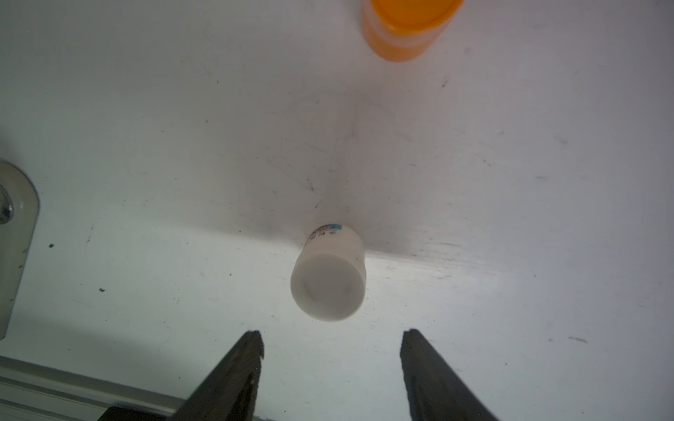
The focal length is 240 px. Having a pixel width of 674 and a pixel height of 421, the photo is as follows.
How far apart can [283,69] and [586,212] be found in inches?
6.19

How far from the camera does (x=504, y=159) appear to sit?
11.0 cm

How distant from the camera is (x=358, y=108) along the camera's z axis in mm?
112

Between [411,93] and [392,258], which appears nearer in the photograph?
[411,93]

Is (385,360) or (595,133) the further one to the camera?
(385,360)

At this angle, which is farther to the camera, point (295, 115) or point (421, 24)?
point (295, 115)

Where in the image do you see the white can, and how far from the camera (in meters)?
(328, 277), 0.102 meters

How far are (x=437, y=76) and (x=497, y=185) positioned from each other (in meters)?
0.06

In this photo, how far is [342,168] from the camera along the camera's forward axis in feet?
0.40

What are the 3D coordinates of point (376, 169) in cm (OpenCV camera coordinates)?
(2.2, -1.8, 11.9)

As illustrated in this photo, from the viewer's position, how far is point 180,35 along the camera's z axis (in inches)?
4.48

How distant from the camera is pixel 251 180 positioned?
130 mm

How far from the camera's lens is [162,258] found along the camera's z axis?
0.15m

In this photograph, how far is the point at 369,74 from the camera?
0.11m

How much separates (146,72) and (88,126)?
50 mm

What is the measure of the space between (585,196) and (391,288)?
0.332 ft

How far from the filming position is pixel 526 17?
0.09 metres

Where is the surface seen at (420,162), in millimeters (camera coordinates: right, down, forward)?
(43, -21, 115)
